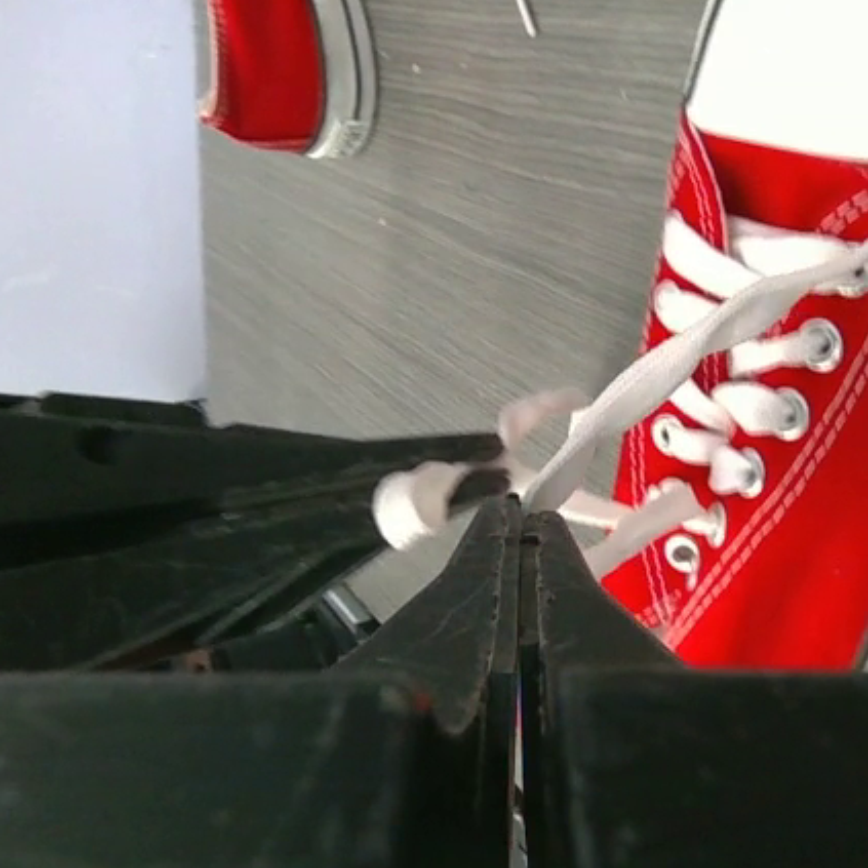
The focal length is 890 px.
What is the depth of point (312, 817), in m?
0.03
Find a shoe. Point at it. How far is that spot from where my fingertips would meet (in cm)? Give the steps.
Where the fingertips would meet: at (522, 517), depth ≈ 14.9 cm
Shoe: at (290, 101), depth ≈ 36.9 cm
Forward = object depth - fingertip depth = 36.9 - 14.9 = 22.0 cm
Right of the fingertips ≈ -10.2 cm
Down from the fingertips ≈ -14.9 cm
Straight-line distance = √(forward² + right² + down²) = √(22.0² + (-10.2)² + (-14.9)²) = 28.5 cm
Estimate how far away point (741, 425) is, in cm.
19.4
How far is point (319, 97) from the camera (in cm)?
37.6
